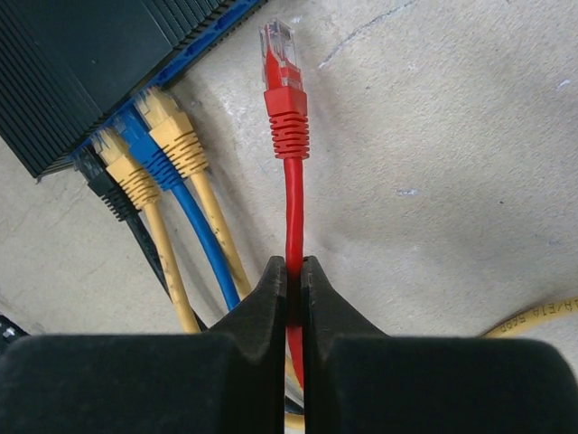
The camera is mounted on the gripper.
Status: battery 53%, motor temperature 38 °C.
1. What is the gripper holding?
The gripper is holding a red network cable between its black fingers.
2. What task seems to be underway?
Plugging in or unplugging network cables.
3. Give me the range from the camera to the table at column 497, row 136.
around 5.1 inches
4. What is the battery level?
The battery level is 53%.
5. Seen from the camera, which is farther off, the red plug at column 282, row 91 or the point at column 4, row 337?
the point at column 4, row 337
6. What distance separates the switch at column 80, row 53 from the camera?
around 5.3 inches
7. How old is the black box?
Can't tell from the photo.
